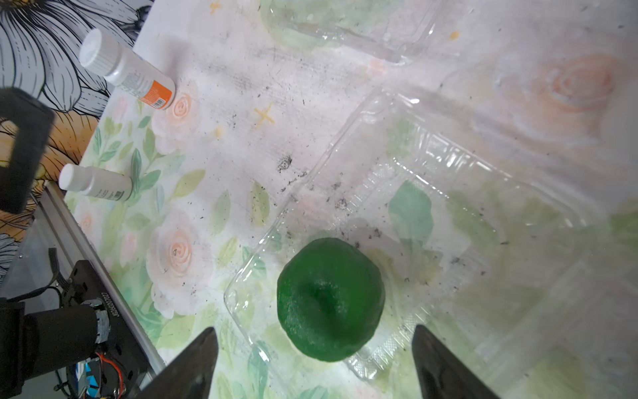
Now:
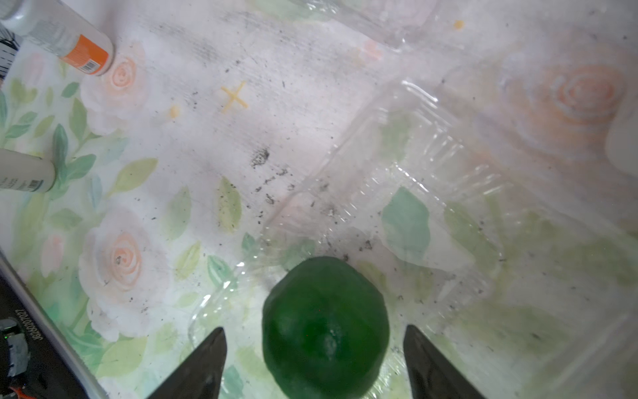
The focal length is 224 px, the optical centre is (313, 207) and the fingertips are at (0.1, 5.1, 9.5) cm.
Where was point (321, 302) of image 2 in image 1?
[323, 273]
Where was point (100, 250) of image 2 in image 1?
[161, 245]
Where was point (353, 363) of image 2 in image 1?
[352, 320]
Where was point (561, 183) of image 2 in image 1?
[560, 168]
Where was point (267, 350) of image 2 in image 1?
[281, 315]
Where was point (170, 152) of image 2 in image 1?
[215, 163]
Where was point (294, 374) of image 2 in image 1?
[306, 327]
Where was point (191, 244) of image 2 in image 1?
[230, 238]
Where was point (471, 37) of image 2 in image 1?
[466, 44]
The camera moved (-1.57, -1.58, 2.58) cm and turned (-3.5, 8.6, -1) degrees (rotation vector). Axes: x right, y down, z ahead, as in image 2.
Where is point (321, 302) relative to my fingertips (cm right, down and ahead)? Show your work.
Match in image 1: (323, 273)
Lens distortion: small
With the camera's turn undone = (323, 273) rotated by (3.5, -8.6, 1) degrees = (288, 259)
Shift in y = 259 - 302 = -43 px
Pixels from centre = 259 - 207 = 52 px
Depth = (focal length * move down - pixels from centre * move ahead) / shift = (224 * (-1.58) - 52 * 2.58) / (-43) = (-353.92 - 134.16) / (-43) = -488.08 / (-43) = 11.4 cm
Right of the camera ~ 0.4 cm
Down from the camera ~ 4.4 cm
Offset = (right, down, depth) - fingertips = (0.4, 4.4, 11.4) - (0.1, 5.1, 9.5) = (0.3, -0.7, 1.9) cm
Between the fingers? no
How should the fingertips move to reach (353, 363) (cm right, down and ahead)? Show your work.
Match in image 1: (352, 320)
Lens distortion: small
With the camera's turn undone = (352, 320) rotated by (3.5, -8.6, 1) degrees = (316, 302)
Shift in y = 302 - 363 = -61 px
Pixels from centre = 302 - 207 = 95 px
Depth = (focal length * move down - pixels from centre * move ahead) / shift = (224 * (-1.58) - 95 * 2.58) / (-61) = (-353.92 - 245.1) / (-61) = -599.02 / (-61) = 9.8 cm
Right of the camera ~ 1.8 cm
Down from the camera ~ 6.4 cm
Offset = (right, down, depth) - fingertips = (1.8, 6.4, 9.8) - (0.1, 5.1, 9.5) = (1.7, 1.3, 0.3) cm
Between the fingers? maybe
